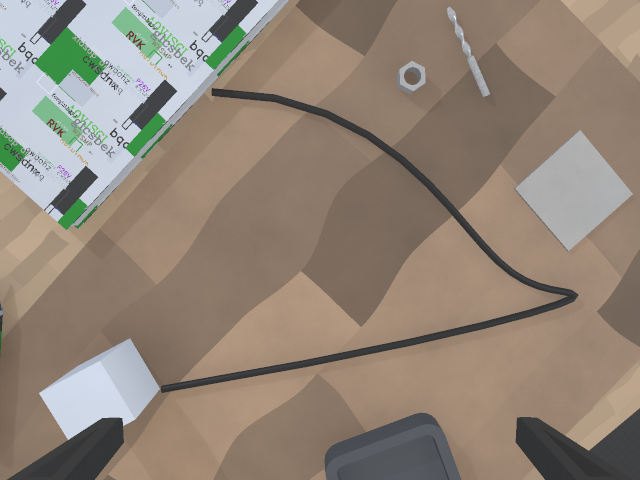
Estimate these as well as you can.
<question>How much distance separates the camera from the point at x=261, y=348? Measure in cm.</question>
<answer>27.9 cm</answer>
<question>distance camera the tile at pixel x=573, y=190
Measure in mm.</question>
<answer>273 mm</answer>
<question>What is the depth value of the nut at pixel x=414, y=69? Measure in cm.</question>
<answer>26.1 cm</answer>
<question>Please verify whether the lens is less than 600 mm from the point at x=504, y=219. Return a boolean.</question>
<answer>true</answer>
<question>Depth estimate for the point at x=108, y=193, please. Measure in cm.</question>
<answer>26.7 cm</answer>
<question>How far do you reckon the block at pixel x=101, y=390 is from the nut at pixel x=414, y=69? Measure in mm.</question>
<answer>270 mm</answer>
